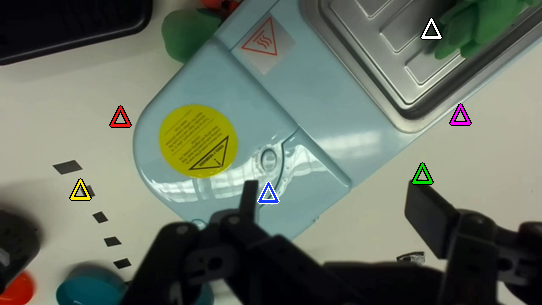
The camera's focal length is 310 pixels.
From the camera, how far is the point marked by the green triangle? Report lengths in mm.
520

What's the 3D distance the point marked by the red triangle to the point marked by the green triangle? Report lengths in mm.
489

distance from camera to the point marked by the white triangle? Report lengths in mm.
242

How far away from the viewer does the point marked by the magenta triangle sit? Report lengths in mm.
480

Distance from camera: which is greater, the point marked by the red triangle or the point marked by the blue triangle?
point marked by the red triangle

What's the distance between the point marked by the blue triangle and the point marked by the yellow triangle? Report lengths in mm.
391

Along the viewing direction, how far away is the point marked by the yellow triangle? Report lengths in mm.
512

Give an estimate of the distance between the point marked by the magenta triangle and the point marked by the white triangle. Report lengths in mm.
294

